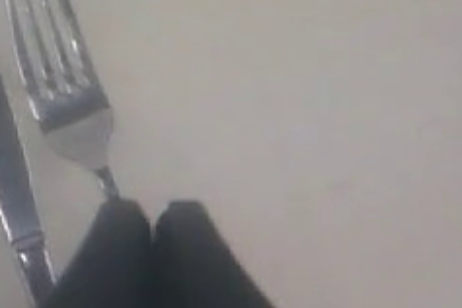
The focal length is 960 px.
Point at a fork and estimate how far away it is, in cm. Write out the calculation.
Location: (69, 102)
Edges: (30, 98), (96, 73)
Size in pixels = √((96 - 30)² + (98 - 73)²) = 71 px
Physical size ≈ 2.5 cm
Depth = focal length × physical size / size in pixels = 960 × 2.5 / 71 = 33.8 cm
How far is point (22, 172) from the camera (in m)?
0.323
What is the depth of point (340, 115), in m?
0.354
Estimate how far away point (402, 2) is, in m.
0.371
